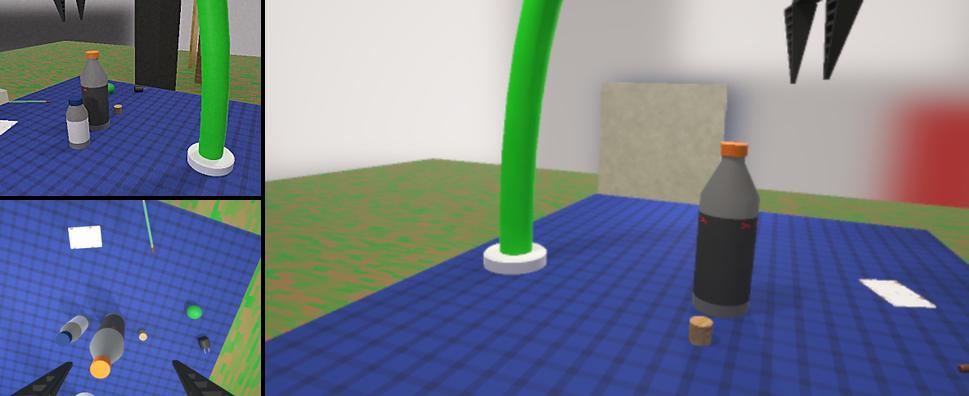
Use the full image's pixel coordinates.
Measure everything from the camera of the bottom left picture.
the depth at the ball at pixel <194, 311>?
The ball at pixel <194, 311> sits about 34.5cm away.
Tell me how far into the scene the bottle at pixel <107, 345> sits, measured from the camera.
Its depth is about 22.1cm.
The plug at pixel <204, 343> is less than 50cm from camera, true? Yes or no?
yes
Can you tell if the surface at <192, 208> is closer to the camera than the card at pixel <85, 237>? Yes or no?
no
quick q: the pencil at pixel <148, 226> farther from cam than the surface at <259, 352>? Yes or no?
no
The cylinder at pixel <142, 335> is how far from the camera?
36.9cm.
